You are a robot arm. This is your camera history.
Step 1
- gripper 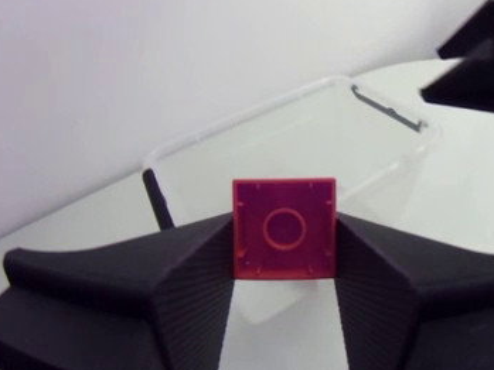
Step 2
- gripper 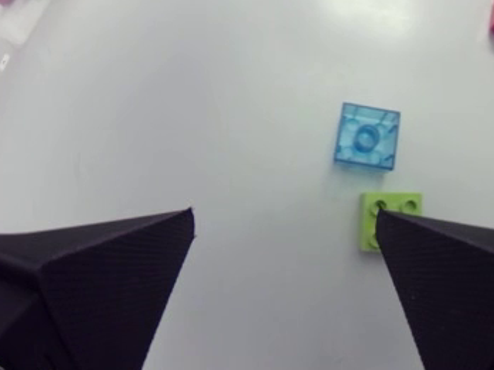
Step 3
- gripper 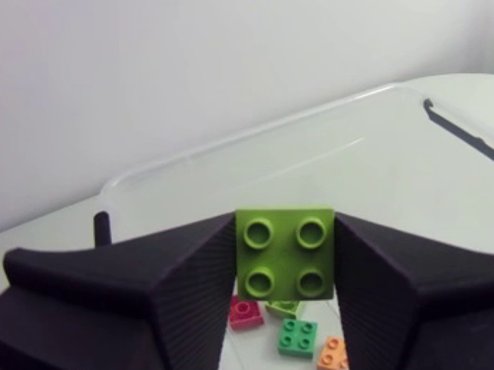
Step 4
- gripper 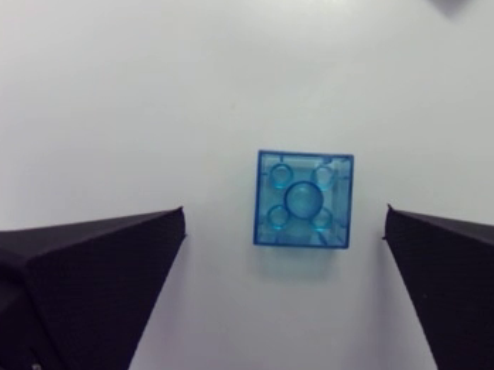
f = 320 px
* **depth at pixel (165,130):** 13.1cm.
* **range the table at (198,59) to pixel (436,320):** 12.9cm.
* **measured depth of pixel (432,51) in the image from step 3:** 64.1cm.
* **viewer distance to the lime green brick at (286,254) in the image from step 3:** 10.1cm.
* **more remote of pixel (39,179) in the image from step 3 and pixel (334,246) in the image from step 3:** Pixel (39,179) in the image from step 3.
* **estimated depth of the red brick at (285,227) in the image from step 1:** 9.9cm.
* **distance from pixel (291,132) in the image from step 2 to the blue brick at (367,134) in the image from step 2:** 4.8cm.
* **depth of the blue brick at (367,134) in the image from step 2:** 15.5cm.
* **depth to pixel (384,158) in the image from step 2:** 15.2cm.
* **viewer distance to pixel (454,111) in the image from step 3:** 23.0cm.
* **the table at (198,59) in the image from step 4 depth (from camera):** 12.8cm.
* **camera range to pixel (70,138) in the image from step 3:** 43.2cm.
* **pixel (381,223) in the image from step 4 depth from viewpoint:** 12.1cm.
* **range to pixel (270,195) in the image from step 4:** 10.5cm.
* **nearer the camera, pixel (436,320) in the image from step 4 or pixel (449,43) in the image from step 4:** Pixel (436,320) in the image from step 4.
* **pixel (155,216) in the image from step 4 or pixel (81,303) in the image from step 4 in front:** Pixel (81,303) in the image from step 4.
